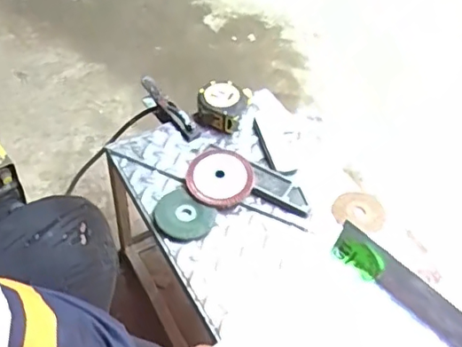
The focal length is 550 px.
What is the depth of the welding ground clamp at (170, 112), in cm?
92.4
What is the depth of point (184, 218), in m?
0.764
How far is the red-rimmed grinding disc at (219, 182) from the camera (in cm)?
79.7
